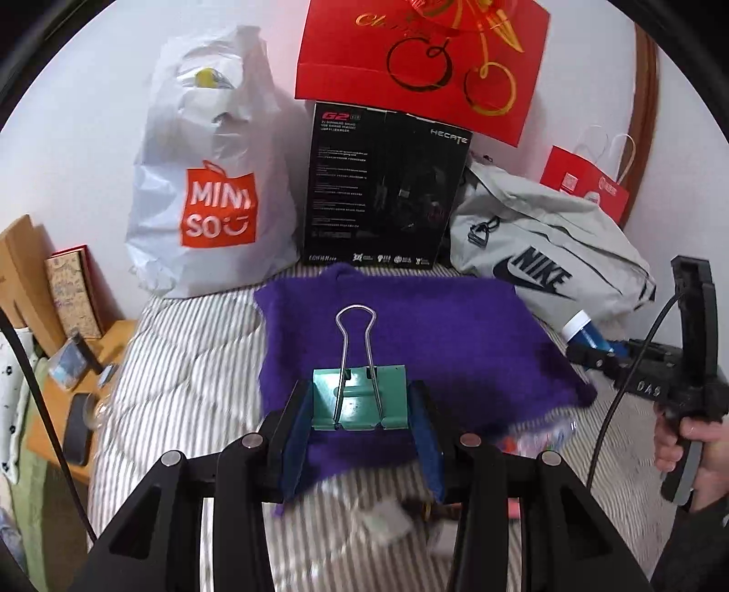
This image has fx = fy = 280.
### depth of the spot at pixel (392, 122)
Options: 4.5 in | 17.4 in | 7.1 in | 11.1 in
11.1 in

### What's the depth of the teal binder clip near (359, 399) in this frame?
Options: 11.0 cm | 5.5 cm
11.0 cm

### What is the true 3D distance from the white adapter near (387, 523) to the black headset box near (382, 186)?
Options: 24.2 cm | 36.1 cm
36.1 cm

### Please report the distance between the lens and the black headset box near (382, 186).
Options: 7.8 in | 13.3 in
13.3 in

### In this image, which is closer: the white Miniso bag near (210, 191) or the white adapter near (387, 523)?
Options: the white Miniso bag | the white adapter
the white adapter

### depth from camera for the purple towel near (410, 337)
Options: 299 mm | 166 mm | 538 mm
299 mm

